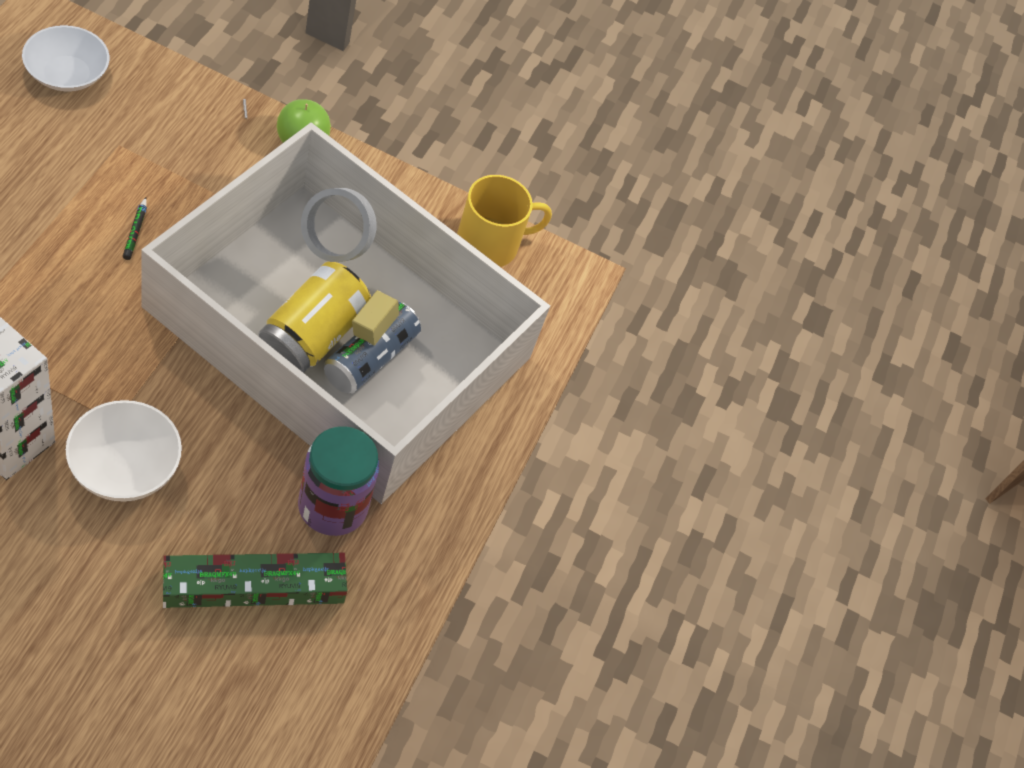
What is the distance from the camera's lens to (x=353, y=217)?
2.016 metres

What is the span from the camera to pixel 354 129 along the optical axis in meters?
3.287

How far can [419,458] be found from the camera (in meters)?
1.826

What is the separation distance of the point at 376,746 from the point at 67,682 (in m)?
0.341

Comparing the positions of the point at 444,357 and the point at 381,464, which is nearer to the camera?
the point at 381,464

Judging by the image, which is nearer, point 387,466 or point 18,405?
point 18,405

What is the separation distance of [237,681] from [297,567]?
5.61 inches

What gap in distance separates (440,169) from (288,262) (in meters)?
1.345

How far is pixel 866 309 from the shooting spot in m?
3.313

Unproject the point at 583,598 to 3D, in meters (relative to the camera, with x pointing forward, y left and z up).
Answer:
(2.797, -0.133, -0.398)

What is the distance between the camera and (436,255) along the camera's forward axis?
194.9cm

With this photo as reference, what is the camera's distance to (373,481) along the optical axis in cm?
171.2

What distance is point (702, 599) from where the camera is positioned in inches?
112.07

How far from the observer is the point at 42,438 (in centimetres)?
174.0

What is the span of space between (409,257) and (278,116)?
0.276 m

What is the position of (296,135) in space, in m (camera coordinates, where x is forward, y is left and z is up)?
(1.939, 0.277, 0.319)

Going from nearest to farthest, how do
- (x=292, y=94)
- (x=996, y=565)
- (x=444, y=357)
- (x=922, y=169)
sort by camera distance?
(x=444, y=357)
(x=996, y=565)
(x=292, y=94)
(x=922, y=169)

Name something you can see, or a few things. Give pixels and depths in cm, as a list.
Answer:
- mug [499,208]: 206.4 cm
- jar [338,481]: 168.1 cm
